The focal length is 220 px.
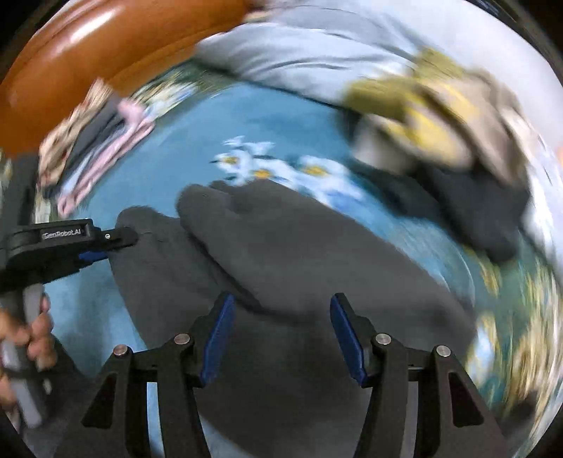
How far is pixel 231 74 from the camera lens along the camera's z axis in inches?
18.89

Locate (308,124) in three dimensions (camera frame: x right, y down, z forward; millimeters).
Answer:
(49, -203, 339)

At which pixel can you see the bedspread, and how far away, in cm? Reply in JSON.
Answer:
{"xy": [218, 120], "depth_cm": 35.6}

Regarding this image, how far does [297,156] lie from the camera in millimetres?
304

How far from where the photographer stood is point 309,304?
0.489ft

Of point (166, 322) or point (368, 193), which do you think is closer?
point (166, 322)

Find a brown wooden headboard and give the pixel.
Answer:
(106,46)

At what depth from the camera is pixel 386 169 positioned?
241 mm

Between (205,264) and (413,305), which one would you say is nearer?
(413,305)

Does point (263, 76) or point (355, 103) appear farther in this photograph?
point (263, 76)

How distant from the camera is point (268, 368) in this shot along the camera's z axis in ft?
0.438

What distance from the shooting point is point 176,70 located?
57.5 cm

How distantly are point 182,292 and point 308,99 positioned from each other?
423 millimetres

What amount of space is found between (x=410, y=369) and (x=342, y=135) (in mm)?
350

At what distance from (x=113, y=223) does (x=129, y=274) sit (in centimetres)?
16.2

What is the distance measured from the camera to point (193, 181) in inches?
11.15

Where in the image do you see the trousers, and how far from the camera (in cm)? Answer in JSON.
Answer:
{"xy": [282, 254], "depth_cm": 16.9}

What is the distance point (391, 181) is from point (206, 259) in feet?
0.738

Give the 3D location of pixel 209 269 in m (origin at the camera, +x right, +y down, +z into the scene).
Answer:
(-0.062, 0.025, 0.180)

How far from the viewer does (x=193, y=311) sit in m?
0.157
